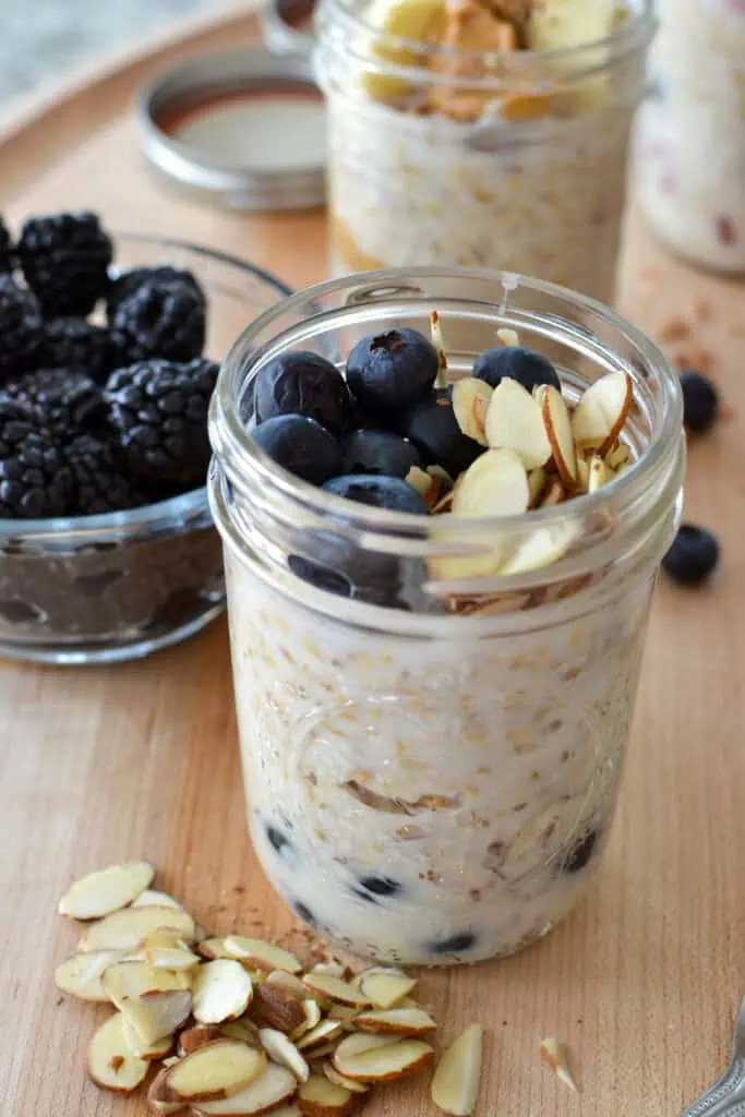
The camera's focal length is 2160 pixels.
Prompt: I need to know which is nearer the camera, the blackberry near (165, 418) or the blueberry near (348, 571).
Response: blueberry

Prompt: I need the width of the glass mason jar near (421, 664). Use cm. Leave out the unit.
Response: 7.1

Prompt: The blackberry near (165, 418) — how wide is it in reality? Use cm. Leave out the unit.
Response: 1.9

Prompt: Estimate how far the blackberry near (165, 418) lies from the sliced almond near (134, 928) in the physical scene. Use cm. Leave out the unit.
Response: 10.4

